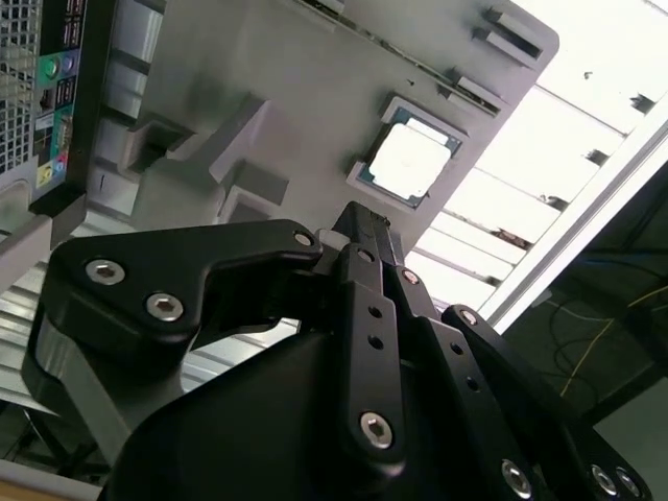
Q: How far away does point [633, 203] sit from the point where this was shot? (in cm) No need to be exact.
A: 110 centimeters.
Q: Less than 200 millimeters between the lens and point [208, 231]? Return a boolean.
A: True
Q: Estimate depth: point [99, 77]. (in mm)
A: 253 millimeters.
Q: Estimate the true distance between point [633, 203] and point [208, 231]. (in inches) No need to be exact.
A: 52 inches.
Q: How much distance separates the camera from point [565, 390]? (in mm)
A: 1557 millimeters.
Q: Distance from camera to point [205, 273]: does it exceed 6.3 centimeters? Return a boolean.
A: True
